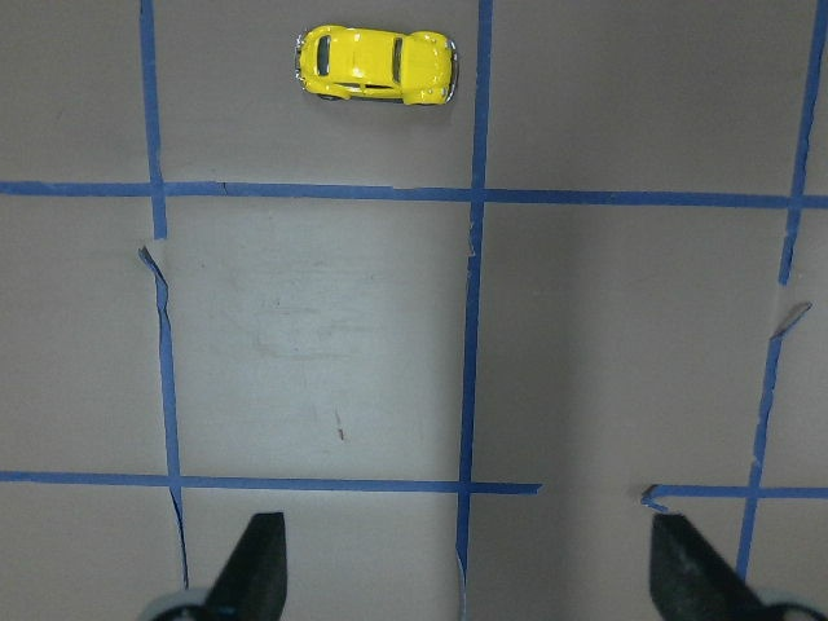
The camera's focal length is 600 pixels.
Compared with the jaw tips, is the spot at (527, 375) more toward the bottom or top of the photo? The spot at (527, 375) is closer to the top edge than the jaw tips.
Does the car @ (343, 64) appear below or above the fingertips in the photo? In the photo, the car @ (343, 64) is above the fingertips.
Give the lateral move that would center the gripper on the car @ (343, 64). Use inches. Something like 2.5 in left.
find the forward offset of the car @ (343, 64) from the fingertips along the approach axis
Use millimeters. 270 mm in the pointing direction.
